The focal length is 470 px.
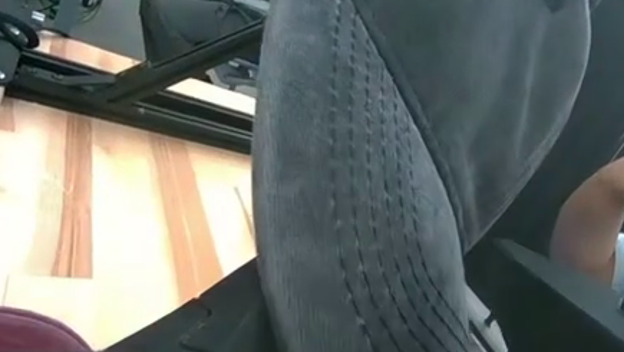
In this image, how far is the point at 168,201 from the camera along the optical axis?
40.8cm

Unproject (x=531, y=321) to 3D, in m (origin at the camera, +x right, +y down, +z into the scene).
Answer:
(0.041, 0.027, 0.082)

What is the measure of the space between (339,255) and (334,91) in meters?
0.030

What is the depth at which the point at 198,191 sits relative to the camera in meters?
0.442

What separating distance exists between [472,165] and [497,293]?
32 mm

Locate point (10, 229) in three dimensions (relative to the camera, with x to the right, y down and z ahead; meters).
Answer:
(-0.190, 0.034, 0.310)

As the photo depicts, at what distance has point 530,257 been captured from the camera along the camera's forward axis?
9.0 centimetres

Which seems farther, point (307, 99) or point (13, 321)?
point (13, 321)

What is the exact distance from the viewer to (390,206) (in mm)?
89

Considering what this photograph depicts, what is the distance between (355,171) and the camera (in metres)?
0.086

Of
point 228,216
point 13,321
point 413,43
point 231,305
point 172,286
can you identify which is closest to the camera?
point 231,305

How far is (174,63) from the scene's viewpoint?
18.67 inches

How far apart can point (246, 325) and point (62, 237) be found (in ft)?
0.976

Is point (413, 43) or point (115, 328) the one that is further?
point (115, 328)

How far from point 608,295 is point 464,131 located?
0.051 meters

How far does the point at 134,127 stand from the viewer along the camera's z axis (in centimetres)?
48.8

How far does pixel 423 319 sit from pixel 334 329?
19 millimetres

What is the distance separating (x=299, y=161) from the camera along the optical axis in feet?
0.266

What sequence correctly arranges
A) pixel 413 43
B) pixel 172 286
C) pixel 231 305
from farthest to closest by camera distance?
pixel 172 286, pixel 413 43, pixel 231 305

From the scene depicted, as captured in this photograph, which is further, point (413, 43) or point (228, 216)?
point (228, 216)

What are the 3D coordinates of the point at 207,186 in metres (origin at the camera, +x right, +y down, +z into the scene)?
(-0.099, 0.010, 0.458)

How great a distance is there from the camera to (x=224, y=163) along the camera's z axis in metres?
0.511

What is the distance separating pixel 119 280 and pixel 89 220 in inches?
2.41
